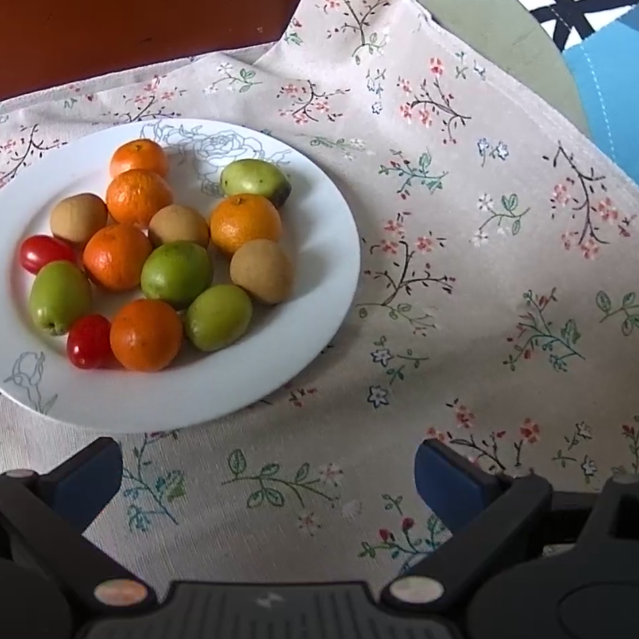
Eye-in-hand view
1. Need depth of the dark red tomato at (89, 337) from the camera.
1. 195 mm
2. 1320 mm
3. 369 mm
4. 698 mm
1
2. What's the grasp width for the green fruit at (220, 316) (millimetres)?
30 mm
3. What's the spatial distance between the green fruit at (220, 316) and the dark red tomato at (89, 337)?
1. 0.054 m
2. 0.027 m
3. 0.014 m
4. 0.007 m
1
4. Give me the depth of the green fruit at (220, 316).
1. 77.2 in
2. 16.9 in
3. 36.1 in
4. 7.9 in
4
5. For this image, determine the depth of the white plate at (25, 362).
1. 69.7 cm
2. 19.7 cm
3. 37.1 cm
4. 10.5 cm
2
